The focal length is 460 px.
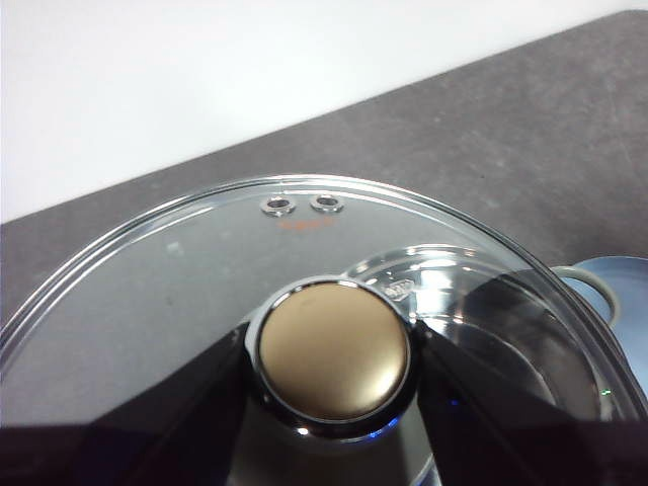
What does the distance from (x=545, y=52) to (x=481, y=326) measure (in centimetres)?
93.4

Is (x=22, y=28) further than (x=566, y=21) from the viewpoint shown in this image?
No

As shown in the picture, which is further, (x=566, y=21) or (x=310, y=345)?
(x=566, y=21)

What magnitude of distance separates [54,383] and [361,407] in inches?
4.26

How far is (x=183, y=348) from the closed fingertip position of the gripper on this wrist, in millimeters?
56

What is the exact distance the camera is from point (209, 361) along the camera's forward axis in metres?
0.104

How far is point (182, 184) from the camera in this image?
76.3cm

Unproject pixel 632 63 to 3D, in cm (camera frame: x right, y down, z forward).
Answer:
(56.0, -33.7, 85.8)

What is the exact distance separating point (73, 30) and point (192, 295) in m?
0.607

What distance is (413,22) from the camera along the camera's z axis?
0.799 m

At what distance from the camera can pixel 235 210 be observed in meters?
0.193

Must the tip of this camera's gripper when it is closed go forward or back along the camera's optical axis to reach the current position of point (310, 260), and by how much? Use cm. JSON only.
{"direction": "forward", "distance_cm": 4.7}

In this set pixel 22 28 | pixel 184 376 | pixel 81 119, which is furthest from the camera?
pixel 81 119

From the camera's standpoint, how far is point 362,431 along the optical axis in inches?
3.93

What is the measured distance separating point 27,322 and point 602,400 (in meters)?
0.199

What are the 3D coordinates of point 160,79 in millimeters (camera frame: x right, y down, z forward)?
(-258, -248, 697)

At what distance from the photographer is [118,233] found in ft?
0.599

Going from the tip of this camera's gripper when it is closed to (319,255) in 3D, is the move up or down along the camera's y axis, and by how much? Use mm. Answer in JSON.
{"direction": "up", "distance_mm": 22}

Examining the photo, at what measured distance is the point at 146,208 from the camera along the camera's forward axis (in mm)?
731

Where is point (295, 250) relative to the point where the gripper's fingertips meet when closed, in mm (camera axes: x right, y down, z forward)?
(-15, -24, 50)

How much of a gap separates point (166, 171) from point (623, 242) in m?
0.693

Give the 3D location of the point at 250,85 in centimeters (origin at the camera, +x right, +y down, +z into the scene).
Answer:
(-13.3, -26.0, 75.6)

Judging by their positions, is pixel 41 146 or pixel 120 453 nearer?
pixel 120 453

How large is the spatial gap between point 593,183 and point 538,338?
0.573 metres

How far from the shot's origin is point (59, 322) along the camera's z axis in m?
0.161

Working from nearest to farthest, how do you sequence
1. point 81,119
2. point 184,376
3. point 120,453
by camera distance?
point 120,453 → point 184,376 → point 81,119

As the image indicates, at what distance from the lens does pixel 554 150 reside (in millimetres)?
710
